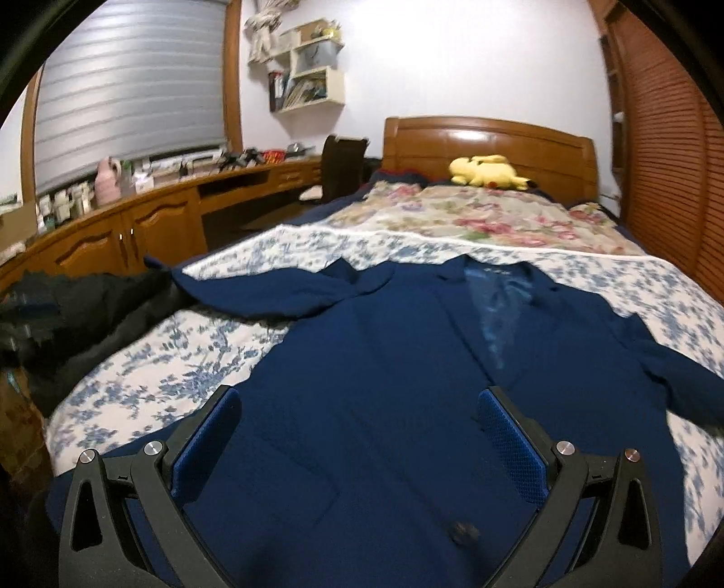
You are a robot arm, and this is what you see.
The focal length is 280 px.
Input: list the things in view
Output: A bed with floral bedding, a jacket, a yellow plush toy, a dark chair, a wooden desk and cabinets, wall shelves, a window blind, louvered doors and two gripper fingers.
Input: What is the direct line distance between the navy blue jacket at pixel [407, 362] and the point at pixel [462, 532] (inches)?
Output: Approx. 6.5 inches
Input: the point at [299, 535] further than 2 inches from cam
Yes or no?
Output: Yes
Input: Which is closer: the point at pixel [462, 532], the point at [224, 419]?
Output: The point at [224, 419]
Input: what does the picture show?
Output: A bedroom seen from a gripper camera, with a navy blue jacket spread out on a bed with floral covers and wooden furniture around it.
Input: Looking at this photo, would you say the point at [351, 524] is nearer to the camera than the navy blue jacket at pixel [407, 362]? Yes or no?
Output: Yes
